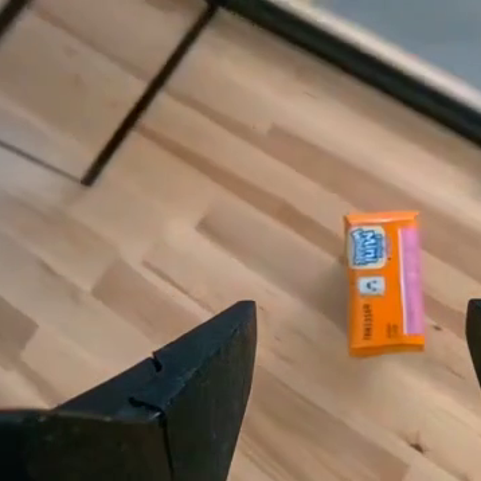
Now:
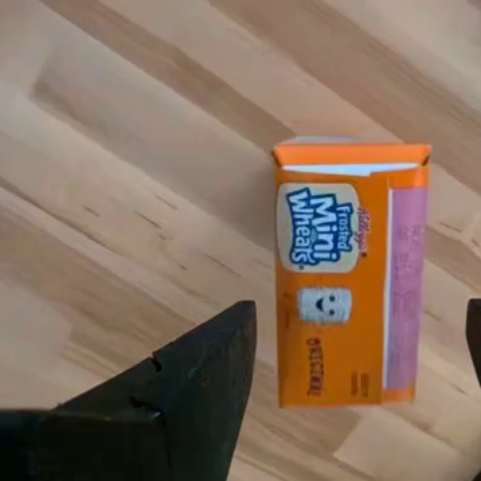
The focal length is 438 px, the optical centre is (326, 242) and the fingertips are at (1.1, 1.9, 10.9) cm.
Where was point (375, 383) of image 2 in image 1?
[400, 330]
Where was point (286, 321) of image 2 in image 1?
[351, 296]
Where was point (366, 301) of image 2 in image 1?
[391, 283]
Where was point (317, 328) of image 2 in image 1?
[368, 298]
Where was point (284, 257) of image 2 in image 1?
[350, 262]
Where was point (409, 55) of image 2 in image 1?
[418, 196]
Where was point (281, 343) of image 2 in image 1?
[349, 310]
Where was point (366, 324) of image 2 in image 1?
[393, 295]
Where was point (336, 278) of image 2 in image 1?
[376, 271]
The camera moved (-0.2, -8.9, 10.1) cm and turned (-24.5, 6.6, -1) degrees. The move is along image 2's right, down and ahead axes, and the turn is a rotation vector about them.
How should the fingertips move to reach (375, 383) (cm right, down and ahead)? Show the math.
Same point in image 1: (400, 330)
Lens distortion: small
With the camera's turn undone = (400, 330) rotated by (24.5, -6.6, 1) degrees = (349, 140)
Parallax in y = 140 - 383 = -243 px
Pixels from centre = 140 - 242 = -102 px
Depth = (focal length * move down - pixels from centre * move ahead) / parallax = (438 * (-8.9) - (-102) * 10.1) / (-243) = (-3898.2 - (-1030.2)) / (-243) = -2868 / (-243) = 11.8 cm
Right of the camera = (x - centre x) * depth / focal length = (375 - 326) * 11.8 / 438 = 1.3 cm
Down from the camera = (y - centre y) * depth / focal length = (383 - 242) * 11.8 / 438 = 3.8 cm
From the fingertips = (right, down, depth) - fingertips = (1.3, 3.8, 11.8) - (1.1, 1.9, 10.9) = (0.2, 1.9, 0.9) cm
Between the fingers? no
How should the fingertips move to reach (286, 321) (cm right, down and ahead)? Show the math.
Same point in image 1: (351, 296)
Lens distortion: small
With the camera's turn undone = (351, 296) rotated by (24.5, -6.6, 1) degrees = (300, 104)
Parallax in y = 104 - 321 = -217 px
Pixels from centre = 104 - 242 = -138 px
Depth = (focal length * move down - pixels from centre * move ahead) / parallax = (438 * (-8.9) - (-138) * 10.1) / (-217) = (-3898.2 - (-1393.8)) / (-217) = -2504.4 / (-217) = 11.5 cm
Right of the camera = (x - centre x) * depth / focal length = (286 - 326) * 11.5 / 438 = -1.1 cm
Down from the camera = (y - centre y) * depth / focal length = (321 - 242) * 11.5 / 438 = 2.1 cm
From the fingertips = (right, down, depth) - fingertips = (-1.1, 2.1, 11.5) - (1.1, 1.9, 10.9) = (-2.2, 0.2, 0.6) cm
Between the fingers? maybe
